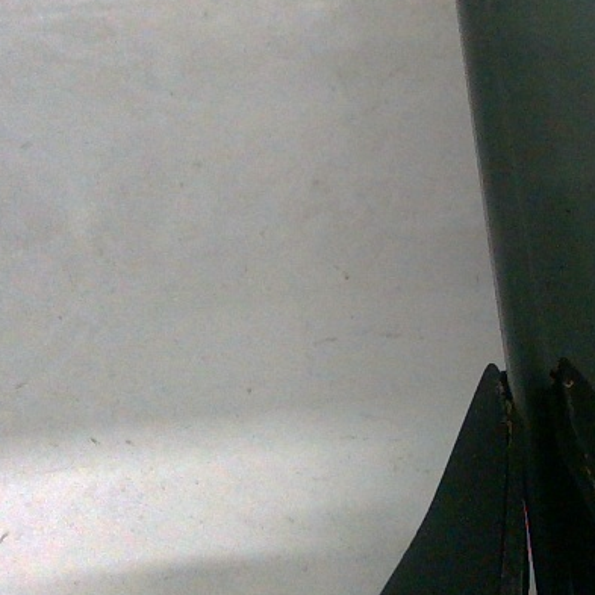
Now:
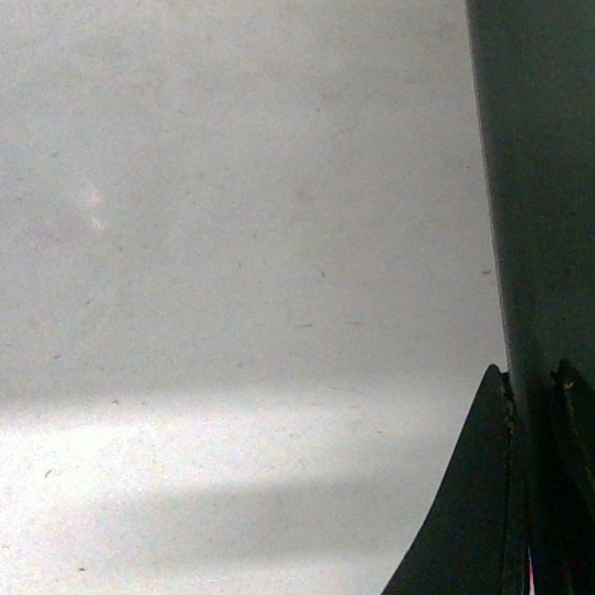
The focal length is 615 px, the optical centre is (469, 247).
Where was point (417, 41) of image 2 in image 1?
[442, 14]
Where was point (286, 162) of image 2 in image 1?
[299, 148]
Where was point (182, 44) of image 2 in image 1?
[175, 21]
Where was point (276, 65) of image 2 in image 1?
[283, 42]
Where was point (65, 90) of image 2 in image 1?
[40, 73]
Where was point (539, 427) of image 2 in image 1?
on the gripper
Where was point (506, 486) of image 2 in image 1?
on the gripper
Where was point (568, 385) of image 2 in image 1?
on the gripper
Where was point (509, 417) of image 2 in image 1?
on the gripper
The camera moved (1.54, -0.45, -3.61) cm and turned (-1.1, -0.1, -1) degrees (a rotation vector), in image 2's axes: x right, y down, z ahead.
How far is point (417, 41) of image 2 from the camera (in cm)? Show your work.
In image 1: (442, 14)
Lens distortion: small
With the camera's turn undone = (442, 14) rotated by (1.1, 0.1, 1) degrees = (447, 0)
Shift in y = 0 - 41 = -41 px
Pixels from centre = 0 - 247 = -247 px
Depth = (focal length * move down - pixels from centre * move ahead) / shift = (615 * (-0.45) - (-247) * (-3.61)) / (-41) = (-276.75 - 891.67) / (-41) = -1168.42 / (-41) = 28.5 cm
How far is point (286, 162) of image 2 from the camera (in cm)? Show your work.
In image 1: (299, 148)
Lens distortion: small
With the camera's turn undone = (299, 148) rotated by (1.1, 0.1, 1) degrees = (301, 133)
Shift in y = 133 - 162 = -29 px
Pixels from centre = 133 - 247 = -114 px
Depth = (focal length * move down - pixels from centre * move ahead) / shift = (615 * (-0.45) - (-114) * (-3.61)) / (-29) = (-276.75 - 411.54) / (-29) = -688.29 / (-29) = 23.7 cm
